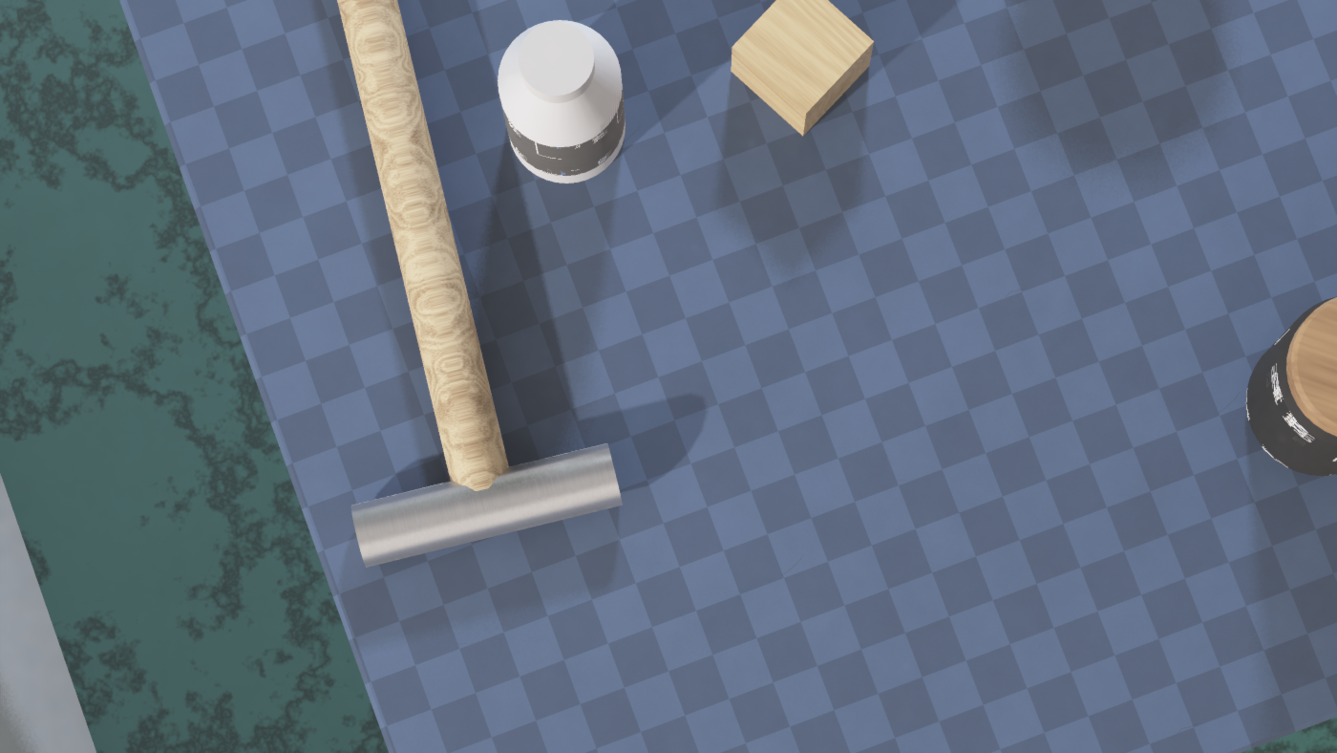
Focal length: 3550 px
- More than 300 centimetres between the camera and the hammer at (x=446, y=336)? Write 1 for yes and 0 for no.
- 0
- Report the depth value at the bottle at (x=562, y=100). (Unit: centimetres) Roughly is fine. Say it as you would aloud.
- one hundred forty-one centimetres
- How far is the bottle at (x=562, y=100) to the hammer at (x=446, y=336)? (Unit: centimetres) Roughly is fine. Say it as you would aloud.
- thirteen centimetres
